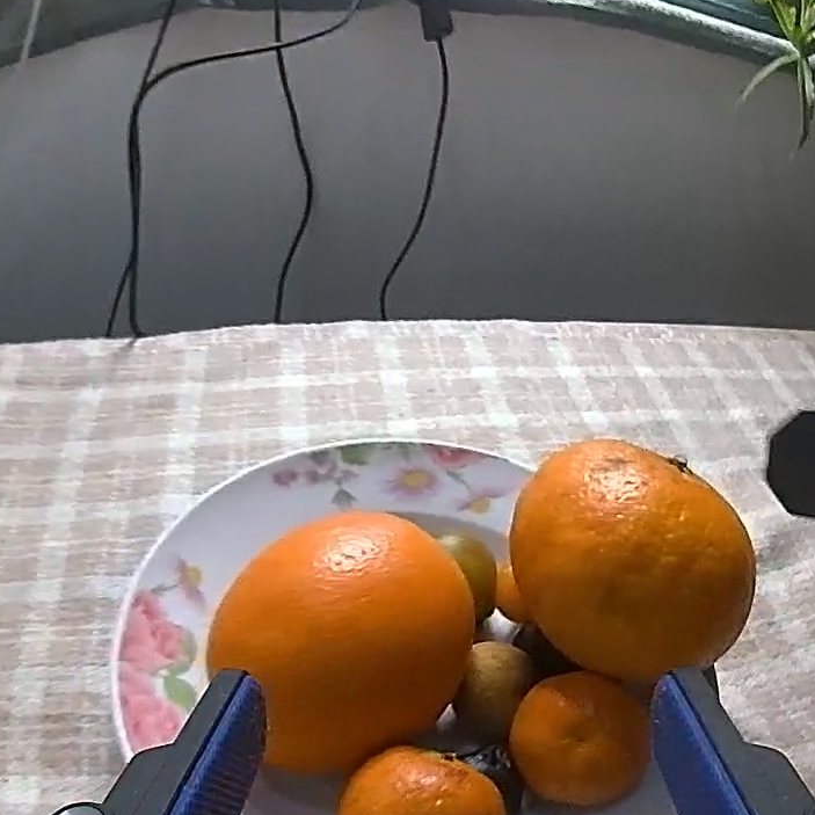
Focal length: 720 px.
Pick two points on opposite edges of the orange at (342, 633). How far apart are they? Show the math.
Actual size ~ 6.1 cm
Endpoints: (283, 535), (407, 738)
Size in the image = sqrt((407 - 283)**2 + (738 - 535)**2) = 238 px
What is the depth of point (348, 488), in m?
0.254
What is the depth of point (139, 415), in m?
0.300
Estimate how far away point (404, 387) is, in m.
0.342
